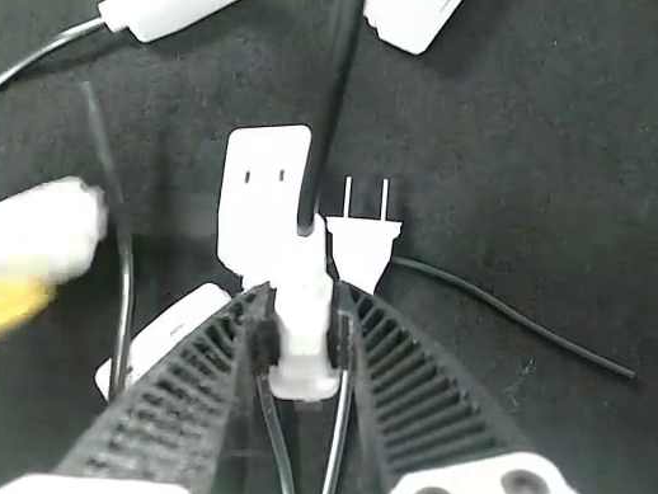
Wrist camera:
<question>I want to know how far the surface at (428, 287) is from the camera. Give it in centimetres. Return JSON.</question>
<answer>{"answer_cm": 18.8}</answer>
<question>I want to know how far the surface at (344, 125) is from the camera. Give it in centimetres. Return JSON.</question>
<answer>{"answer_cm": 20.6}</answer>
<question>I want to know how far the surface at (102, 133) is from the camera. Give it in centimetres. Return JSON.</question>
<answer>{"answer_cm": 22.2}</answer>
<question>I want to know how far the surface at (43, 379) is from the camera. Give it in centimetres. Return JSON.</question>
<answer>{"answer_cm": 20.4}</answer>
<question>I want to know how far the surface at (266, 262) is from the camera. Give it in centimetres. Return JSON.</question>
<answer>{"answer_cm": 17.6}</answer>
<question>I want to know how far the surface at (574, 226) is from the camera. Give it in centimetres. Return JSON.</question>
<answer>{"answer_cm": 18.4}</answer>
